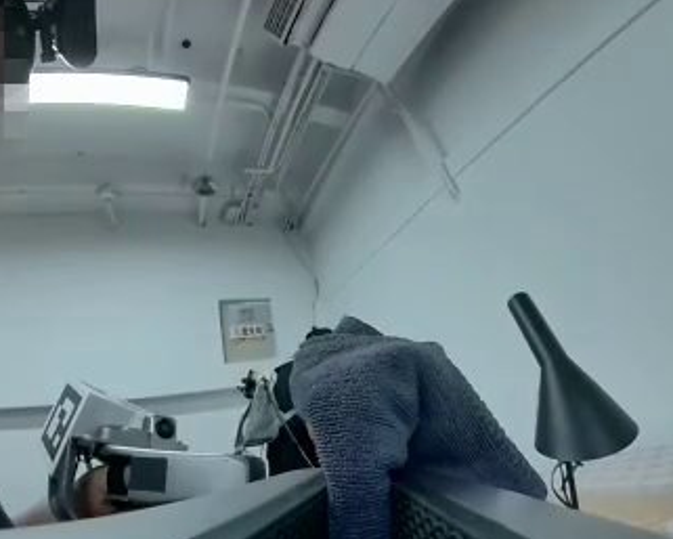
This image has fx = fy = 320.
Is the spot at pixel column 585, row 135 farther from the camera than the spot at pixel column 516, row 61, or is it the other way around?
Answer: The spot at pixel column 516, row 61
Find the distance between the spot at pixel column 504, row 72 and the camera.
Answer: 1.34 metres
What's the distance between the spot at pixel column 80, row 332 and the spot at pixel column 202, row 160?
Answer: 1.75 metres
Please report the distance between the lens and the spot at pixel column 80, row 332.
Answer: 2.15 metres
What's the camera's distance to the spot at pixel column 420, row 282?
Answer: 1.85 metres
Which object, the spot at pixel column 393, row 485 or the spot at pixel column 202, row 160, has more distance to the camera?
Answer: The spot at pixel column 202, row 160
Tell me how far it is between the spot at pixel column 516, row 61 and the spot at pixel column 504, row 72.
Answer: 0.08 metres
